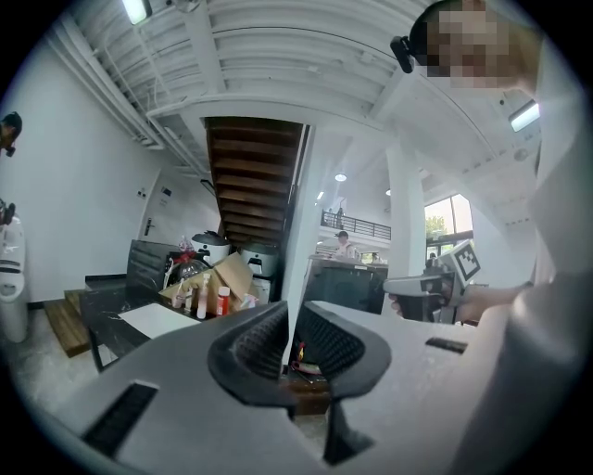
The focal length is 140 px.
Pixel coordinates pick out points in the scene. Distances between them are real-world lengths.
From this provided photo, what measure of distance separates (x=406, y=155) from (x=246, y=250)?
7.229 ft

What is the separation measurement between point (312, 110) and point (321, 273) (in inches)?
60.86

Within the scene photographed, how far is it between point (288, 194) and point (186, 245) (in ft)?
5.138

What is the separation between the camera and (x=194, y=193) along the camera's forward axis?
3218 mm

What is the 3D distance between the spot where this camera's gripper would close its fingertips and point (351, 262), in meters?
1.110

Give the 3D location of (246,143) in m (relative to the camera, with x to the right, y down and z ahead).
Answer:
(-0.648, -1.254, 1.661)

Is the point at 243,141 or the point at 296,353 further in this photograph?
the point at 243,141

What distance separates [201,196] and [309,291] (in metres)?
4.039

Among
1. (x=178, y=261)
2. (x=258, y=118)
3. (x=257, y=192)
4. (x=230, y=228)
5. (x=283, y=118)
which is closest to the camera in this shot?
(x=178, y=261)

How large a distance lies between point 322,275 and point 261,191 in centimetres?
174.8

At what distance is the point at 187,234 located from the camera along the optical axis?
328.3 centimetres

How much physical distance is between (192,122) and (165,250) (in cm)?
163.3

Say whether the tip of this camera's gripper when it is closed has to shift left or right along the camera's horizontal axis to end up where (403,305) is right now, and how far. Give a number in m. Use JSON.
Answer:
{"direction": "right", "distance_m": 0.205}

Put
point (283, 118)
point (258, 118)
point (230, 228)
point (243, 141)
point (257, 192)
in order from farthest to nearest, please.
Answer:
point (230, 228) → point (257, 192) → point (243, 141) → point (258, 118) → point (283, 118)

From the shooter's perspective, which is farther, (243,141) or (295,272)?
(243,141)

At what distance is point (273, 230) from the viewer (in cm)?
285.9

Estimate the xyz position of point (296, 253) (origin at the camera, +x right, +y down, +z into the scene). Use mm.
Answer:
(21, 147, 1060)

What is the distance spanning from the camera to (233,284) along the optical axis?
0.792 metres

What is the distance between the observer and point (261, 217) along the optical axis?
2.743 metres

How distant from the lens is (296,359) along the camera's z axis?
38.30 inches

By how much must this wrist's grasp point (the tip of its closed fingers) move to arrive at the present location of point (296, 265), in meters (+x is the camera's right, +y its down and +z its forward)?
(0.013, 0.184, 0.935)

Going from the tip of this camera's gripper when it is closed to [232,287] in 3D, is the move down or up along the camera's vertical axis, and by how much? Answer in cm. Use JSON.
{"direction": "down", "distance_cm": 25.4}

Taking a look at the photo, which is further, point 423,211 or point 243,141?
point 243,141

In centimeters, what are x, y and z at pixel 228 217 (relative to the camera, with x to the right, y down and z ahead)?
(-136.2, -35.4, 271.9)

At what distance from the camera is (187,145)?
1924mm

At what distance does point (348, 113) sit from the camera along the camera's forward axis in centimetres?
107.5

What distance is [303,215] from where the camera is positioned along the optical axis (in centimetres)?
111.4
